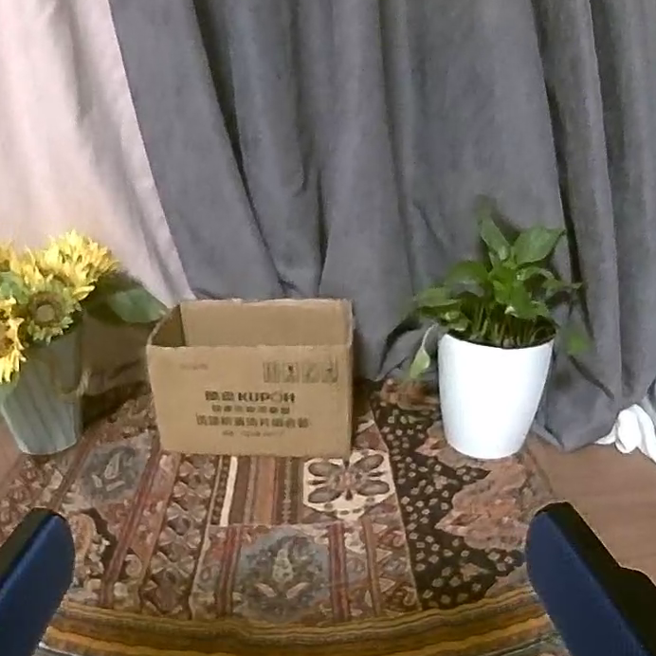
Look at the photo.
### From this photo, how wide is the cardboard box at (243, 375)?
roughly 22.9 centimeters

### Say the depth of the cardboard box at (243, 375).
64.3 centimeters, roughly.

